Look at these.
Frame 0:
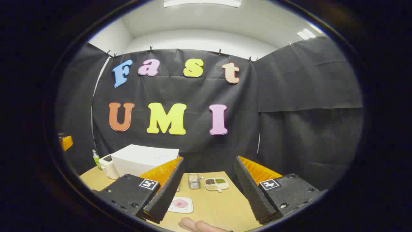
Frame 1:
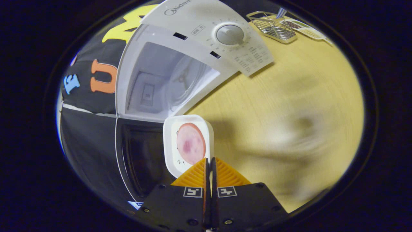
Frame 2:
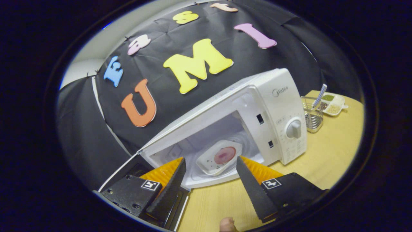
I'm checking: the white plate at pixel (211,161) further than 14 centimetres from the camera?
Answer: Yes.
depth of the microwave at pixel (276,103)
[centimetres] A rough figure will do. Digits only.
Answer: 13
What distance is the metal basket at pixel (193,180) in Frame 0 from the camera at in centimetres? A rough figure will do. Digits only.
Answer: 54
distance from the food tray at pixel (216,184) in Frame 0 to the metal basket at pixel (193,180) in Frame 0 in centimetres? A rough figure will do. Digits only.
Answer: 17
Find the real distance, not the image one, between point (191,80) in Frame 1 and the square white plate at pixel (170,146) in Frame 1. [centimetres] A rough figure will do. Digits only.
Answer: 23
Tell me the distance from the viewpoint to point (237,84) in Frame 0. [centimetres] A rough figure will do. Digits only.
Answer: 96
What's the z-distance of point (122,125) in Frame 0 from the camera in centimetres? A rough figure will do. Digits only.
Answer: 71
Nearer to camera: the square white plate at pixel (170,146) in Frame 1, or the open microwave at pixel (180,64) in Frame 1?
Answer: square white plate
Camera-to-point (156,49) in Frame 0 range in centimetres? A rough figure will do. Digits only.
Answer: 80
